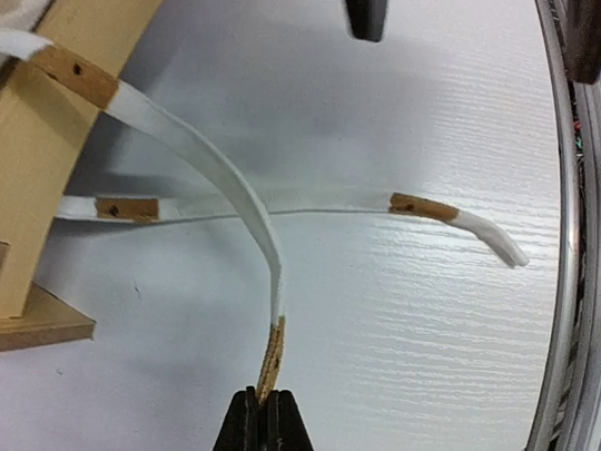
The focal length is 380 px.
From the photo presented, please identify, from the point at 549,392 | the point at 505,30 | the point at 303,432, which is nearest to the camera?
the point at 303,432

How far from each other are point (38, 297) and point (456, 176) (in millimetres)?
224

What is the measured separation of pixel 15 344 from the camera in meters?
0.117

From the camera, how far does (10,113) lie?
96 mm

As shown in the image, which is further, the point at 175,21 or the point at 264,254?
the point at 175,21

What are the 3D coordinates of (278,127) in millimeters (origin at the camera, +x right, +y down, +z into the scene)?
(-11, -49, 187)

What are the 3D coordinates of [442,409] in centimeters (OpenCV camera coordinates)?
(7.0, 8.8, 16.0)

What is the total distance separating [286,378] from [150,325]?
0.237 ft

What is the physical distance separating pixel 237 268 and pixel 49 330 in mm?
94

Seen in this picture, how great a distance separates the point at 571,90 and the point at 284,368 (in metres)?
0.225

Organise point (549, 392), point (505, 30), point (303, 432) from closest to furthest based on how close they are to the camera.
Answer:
point (303, 432) → point (549, 392) → point (505, 30)

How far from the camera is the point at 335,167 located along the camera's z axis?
0.595 ft

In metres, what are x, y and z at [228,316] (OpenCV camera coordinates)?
(-0.034, 0.043, 0.174)

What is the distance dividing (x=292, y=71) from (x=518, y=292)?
0.534 ft

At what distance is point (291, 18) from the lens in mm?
197

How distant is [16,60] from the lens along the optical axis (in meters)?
0.090

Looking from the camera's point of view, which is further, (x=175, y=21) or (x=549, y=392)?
(x=175, y=21)

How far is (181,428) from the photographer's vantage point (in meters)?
0.167

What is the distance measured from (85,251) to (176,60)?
0.121 metres

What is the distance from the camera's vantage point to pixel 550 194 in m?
0.172

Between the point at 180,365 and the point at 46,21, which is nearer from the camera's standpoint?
the point at 46,21

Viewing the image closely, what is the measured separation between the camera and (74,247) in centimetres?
18.5

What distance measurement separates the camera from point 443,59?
186mm
